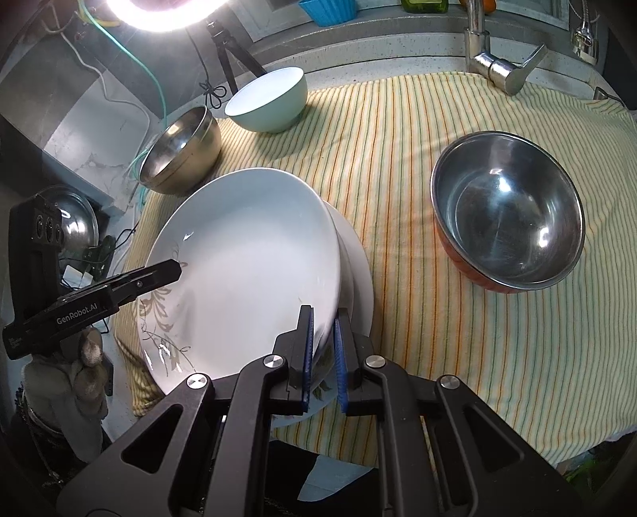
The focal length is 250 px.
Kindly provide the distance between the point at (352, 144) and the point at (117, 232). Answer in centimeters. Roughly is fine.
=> 62
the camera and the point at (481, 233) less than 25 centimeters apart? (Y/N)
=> Y
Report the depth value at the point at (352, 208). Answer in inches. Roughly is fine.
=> 8
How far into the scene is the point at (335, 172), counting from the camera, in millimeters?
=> 228
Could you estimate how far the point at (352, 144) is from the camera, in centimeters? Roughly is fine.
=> 23
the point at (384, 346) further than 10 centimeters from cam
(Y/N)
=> Y
